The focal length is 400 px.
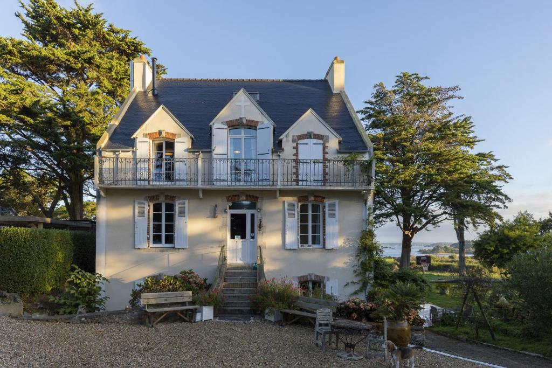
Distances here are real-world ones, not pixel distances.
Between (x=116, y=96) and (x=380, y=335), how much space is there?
65.2 ft

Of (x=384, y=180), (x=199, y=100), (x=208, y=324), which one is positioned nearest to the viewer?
(x=208, y=324)

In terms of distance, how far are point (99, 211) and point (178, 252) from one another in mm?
2945

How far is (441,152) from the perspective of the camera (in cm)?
2061

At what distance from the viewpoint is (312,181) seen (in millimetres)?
13648

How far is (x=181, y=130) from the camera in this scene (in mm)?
14039

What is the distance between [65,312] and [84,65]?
1447 cm

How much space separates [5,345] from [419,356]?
793 cm

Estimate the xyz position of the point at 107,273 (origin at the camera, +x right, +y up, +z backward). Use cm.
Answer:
(-562, -297, -1337)

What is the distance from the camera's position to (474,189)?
21.1 meters

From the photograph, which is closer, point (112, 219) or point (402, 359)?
point (402, 359)

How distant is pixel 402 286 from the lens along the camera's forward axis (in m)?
8.63

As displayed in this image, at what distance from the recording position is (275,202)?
45.8ft

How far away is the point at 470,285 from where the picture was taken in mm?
11094

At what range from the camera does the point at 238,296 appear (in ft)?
39.2

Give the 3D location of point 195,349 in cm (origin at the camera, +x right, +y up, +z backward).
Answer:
(-157, -324, -785)

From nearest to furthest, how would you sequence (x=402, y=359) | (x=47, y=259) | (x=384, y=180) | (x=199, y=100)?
(x=402, y=359)
(x=47, y=259)
(x=199, y=100)
(x=384, y=180)

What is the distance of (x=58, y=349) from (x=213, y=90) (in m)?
12.1

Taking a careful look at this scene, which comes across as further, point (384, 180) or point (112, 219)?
point (384, 180)

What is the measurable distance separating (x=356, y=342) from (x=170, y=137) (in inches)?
364

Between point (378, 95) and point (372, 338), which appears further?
point (378, 95)

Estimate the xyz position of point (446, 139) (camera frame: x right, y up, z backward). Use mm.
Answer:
(9199, 2420, -21750)

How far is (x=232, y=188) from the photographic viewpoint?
13.3m
